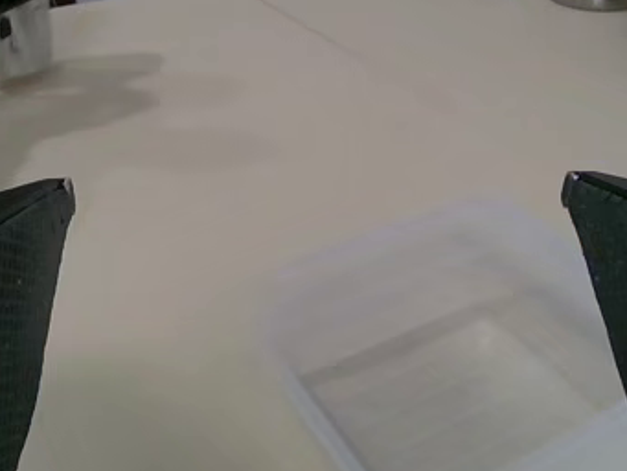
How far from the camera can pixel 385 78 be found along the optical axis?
1.632 feet

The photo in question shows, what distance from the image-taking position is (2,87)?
47.7 centimetres

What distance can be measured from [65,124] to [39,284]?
0.376 meters

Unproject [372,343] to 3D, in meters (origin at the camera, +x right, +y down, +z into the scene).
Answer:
(0.021, 0.039, 0.284)

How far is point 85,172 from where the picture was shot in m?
0.390

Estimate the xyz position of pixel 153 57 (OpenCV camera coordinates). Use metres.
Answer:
(-0.119, -0.132, 0.526)

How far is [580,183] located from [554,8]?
57.3cm

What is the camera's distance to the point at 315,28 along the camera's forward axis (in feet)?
1.899

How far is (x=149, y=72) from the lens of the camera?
0.502 metres

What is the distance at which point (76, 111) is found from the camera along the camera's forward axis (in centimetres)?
45.1

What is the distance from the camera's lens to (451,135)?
428 millimetres

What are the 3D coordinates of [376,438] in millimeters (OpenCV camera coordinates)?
(20, 65, 247)

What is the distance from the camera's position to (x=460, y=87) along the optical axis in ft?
1.591

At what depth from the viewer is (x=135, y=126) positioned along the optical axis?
1.426 feet
